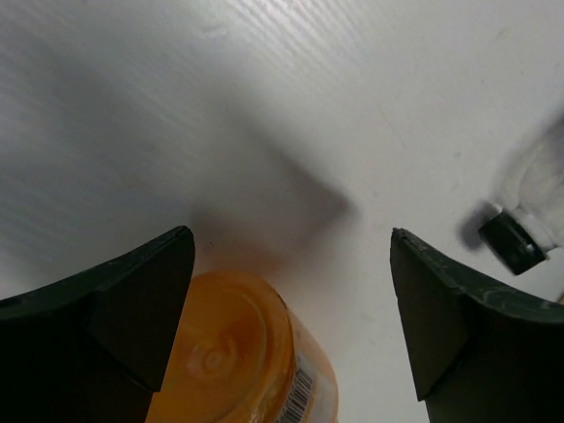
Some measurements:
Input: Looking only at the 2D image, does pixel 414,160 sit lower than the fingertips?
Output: no
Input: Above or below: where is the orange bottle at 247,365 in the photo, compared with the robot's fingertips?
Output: below
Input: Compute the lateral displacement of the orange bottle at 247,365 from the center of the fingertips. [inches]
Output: left by 0.5
